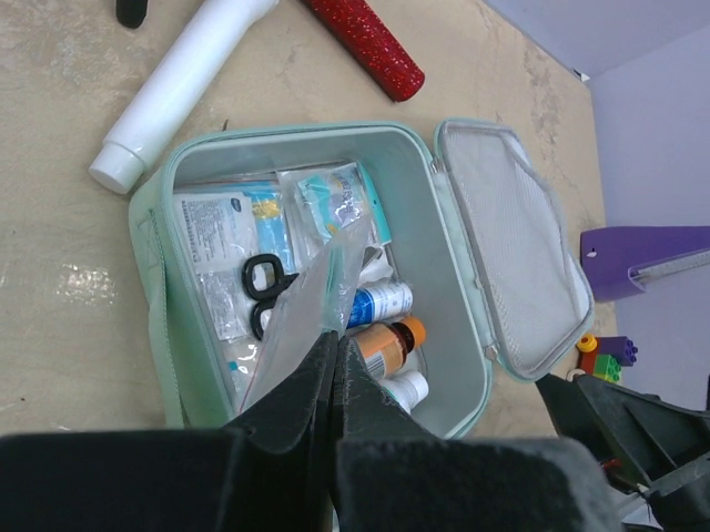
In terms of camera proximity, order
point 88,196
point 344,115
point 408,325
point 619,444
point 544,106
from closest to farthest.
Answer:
1. point 88,196
2. point 619,444
3. point 408,325
4. point 344,115
5. point 544,106

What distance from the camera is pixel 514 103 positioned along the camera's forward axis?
25.27 inches

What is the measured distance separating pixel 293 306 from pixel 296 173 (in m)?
0.183

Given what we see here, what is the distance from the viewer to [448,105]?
1.749 feet

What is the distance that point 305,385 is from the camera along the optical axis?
9.6 cm

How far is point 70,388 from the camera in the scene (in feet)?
0.828

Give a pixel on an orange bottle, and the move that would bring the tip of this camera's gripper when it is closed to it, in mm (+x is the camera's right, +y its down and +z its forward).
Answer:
(384, 346), offset (26, 37, 196)

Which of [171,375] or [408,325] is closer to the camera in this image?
[171,375]

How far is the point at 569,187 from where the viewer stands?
2.364 feet

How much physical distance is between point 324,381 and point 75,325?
22.9 cm

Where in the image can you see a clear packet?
(302, 333)

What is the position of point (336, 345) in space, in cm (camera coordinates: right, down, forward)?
(-0.8, 2.2, 12.9)

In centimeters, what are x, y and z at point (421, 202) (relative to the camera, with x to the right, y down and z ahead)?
(5.1, -5.8, 37.5)

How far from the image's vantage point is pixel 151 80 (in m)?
0.283

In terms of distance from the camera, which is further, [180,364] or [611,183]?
[611,183]

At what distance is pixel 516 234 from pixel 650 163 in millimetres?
528

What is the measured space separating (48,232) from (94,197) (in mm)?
34

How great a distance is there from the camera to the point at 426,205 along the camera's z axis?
372 mm

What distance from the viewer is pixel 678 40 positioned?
76.5cm
